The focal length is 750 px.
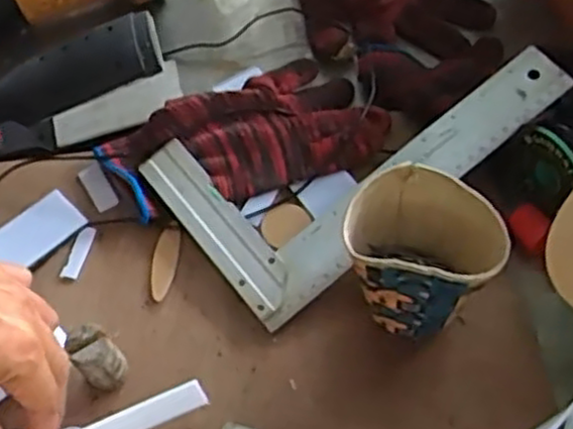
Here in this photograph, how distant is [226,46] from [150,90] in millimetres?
92

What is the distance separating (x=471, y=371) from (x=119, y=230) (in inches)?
9.73

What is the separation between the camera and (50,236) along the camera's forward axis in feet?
1.675

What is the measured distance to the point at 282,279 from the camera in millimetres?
473

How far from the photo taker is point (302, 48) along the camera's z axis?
618 millimetres

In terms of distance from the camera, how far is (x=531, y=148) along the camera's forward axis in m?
0.490

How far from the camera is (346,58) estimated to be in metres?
0.602

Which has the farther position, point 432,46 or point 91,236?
point 432,46

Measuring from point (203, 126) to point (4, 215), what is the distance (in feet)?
0.510

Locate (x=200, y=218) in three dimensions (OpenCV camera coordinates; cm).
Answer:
(-5.7, 0.3, 49.3)

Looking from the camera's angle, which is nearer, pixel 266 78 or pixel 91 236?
pixel 91 236

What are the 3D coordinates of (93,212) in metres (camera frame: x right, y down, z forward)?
(-0.135, -0.001, 0.520)

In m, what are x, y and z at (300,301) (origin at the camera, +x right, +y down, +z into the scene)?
(0.008, 0.054, 0.468)

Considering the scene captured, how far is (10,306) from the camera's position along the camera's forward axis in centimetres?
36.6

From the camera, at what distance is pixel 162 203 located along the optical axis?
19.93 inches

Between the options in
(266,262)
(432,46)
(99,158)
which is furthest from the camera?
(432,46)

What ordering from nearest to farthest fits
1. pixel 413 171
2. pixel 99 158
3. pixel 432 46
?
1. pixel 413 171
2. pixel 99 158
3. pixel 432 46

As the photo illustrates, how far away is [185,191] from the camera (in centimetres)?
50.3

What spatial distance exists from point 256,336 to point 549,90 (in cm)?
25.1

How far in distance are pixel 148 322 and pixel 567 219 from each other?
0.268 meters

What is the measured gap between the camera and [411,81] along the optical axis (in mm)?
545

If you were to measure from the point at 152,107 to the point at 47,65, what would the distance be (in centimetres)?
7.9

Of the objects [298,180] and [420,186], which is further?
[298,180]
